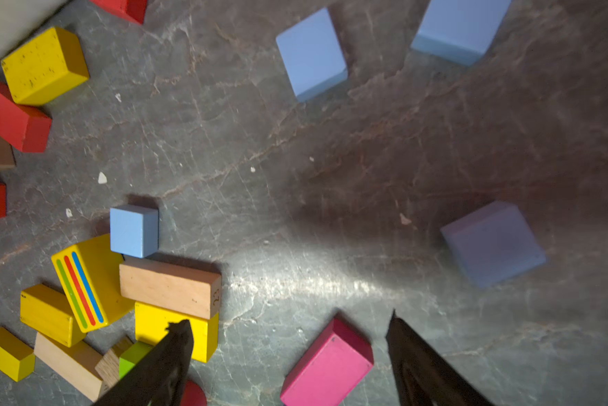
distance gripper fingertips→the striped yellow block seen at x=85, y=283?
[A] 0.153 m
[B] 0.388 m
[C] 0.096 m
[D] 0.244 m
=> [A]
How far would the fingers have to move in a straight line to touch the pink block seen at x=325, y=369?
[A] 0.045 m
[B] 0.064 m
[C] 0.032 m
[D] 0.023 m
=> [B]
How far does the hand have to reach forward to get level with the blue cube?
[A] 0.213 m
[B] 0.075 m
[C] 0.126 m
=> [B]
Give me the side offset to the blue cube, measured from the fingertips.
=> Right 0.011 m
